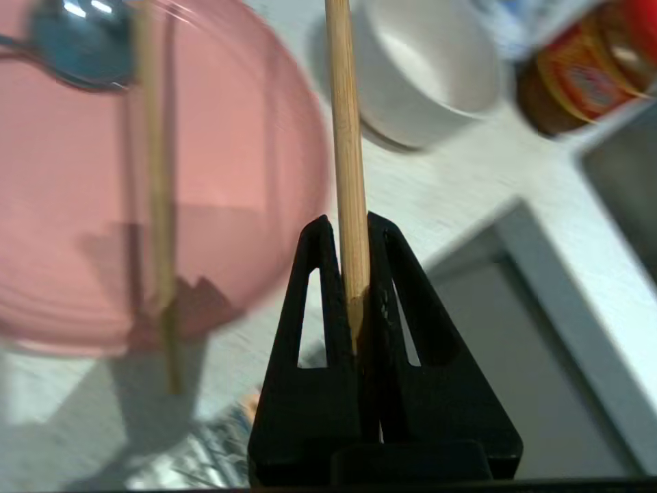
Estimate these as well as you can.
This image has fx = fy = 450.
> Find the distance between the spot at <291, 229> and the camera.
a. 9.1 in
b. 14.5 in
a
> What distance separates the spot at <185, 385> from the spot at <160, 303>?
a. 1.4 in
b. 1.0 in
a
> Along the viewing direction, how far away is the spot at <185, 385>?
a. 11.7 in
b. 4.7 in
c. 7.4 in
c
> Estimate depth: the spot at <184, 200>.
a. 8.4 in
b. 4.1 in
a
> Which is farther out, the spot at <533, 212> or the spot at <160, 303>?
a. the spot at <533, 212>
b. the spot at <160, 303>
a
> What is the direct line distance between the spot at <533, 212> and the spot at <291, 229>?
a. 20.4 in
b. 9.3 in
b
